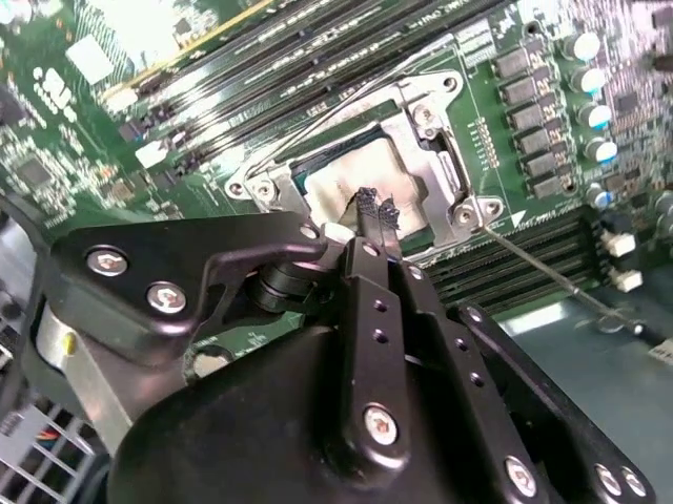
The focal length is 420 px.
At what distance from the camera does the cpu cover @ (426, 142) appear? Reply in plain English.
Approximately 16.3 cm.

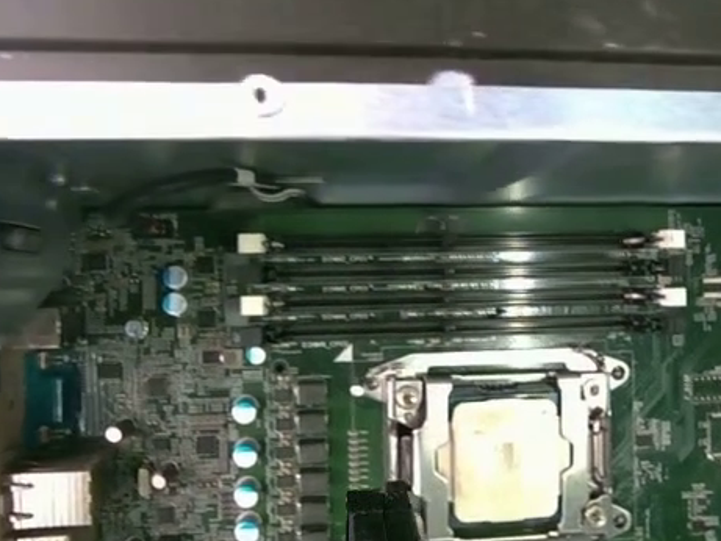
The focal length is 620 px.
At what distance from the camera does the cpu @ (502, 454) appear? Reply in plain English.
Approximately 22.1 cm.

